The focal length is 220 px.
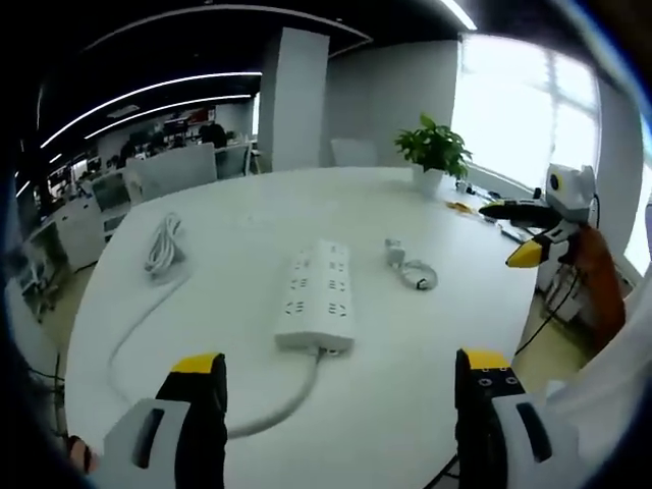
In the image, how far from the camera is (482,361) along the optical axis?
75 mm

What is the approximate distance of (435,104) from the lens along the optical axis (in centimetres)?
180.6

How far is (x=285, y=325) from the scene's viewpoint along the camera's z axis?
0.766 feet

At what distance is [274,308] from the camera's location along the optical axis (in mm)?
285

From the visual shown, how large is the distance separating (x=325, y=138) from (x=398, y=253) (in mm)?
2693

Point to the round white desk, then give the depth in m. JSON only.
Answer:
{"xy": [428, 346], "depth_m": 0.241}

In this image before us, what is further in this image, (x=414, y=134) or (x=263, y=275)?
(x=414, y=134)

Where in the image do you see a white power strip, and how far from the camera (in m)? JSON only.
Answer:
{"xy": [317, 297], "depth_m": 0.267}

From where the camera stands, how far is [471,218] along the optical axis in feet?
2.241

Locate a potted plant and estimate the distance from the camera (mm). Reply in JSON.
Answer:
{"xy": [434, 151], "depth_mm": 752}

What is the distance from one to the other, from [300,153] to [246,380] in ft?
8.912

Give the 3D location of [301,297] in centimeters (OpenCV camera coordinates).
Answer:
(-4.3, 5.5, 26.9)

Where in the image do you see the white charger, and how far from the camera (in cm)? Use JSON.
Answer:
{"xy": [394, 250], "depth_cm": 37.6}

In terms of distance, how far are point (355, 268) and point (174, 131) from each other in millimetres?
5015

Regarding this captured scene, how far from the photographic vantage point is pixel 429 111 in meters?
1.905

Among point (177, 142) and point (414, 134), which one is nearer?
point (414, 134)

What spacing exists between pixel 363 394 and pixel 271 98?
2.854 metres

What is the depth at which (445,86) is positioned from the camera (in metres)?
1.596

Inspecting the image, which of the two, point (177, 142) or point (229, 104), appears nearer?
point (177, 142)

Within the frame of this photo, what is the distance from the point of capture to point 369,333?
0.261m

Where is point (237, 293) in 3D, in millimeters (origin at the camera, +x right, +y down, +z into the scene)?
(-148, 60, 301)
